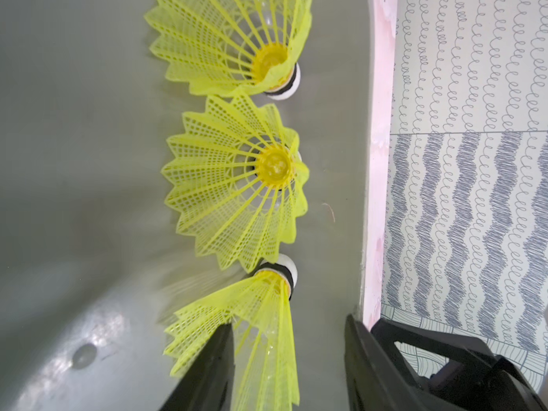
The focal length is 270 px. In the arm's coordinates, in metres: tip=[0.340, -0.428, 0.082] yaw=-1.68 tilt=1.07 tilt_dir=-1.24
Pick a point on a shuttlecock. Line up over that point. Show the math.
Shuttlecock: at (236, 172)
Where the gripper would land: (184, 297)
Gap right in the image ≈ 0.021 m
Gap up in the image ≈ 0.055 m
Image right, in the arm's axes = (cos(yaw), sin(yaw)) = (cos(-1.68), sin(-1.68)) = (-0.109, -0.994)
Image up, in the arm's axes = (-sin(yaw), cos(yaw)) = (0.994, -0.109)
Move = gap right × image right + gap up × image up = 0.021 × (-0.109, -0.994) + 0.055 × (0.994, -0.109) = (0.052, -0.027) m
Target = tip + move = (0.340, -0.428) + (0.052, -0.027) = (0.392, -0.455) m
Length of the move = √(0.052² + (-0.027)²) = 0.059 m
Already lined up (within 0.02 m)? 0.059 ≥ 0.02, so no
